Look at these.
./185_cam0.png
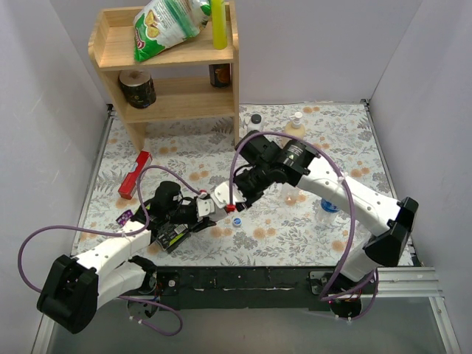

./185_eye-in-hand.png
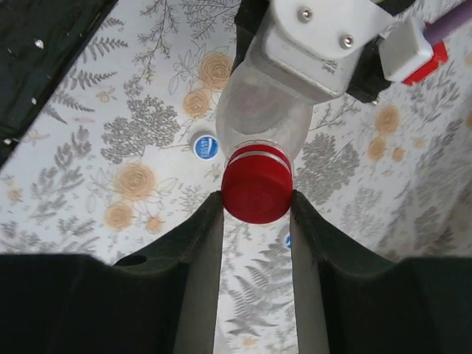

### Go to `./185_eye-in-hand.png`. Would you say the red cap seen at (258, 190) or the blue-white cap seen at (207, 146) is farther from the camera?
the blue-white cap

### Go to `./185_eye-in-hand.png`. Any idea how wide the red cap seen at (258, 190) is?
roughly 30 mm

